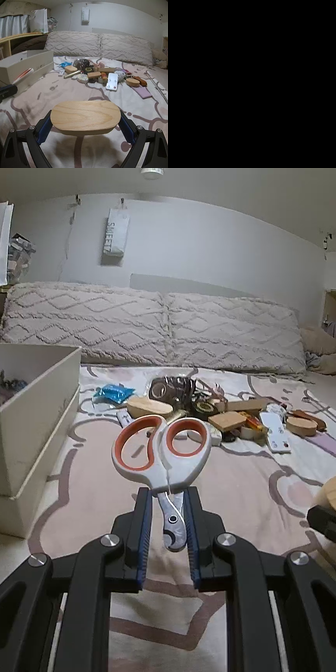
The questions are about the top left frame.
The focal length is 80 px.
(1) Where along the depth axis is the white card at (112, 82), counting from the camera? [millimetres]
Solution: 283 mm.
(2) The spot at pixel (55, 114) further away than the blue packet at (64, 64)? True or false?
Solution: False.
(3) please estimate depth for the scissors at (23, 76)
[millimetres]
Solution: 132 mm.
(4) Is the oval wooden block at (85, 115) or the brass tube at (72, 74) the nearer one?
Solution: The oval wooden block.
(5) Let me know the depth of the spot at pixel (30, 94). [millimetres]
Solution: 232 mm.
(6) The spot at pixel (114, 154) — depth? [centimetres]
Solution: 8.7 cm.
